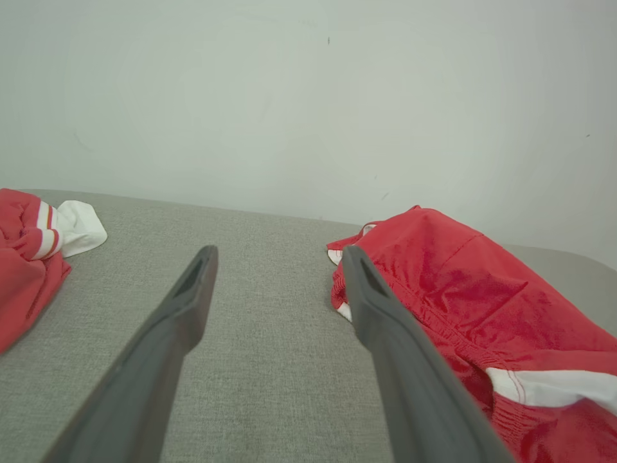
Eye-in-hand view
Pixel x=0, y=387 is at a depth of 16.5 cm.
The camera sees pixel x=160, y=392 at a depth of 6.4 cm.
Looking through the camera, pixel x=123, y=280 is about 25.6 cm away.
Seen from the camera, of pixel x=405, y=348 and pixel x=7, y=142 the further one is pixel x=7, y=142.
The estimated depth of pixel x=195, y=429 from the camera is 17.7 cm.
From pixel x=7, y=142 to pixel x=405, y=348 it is 68.8 cm.
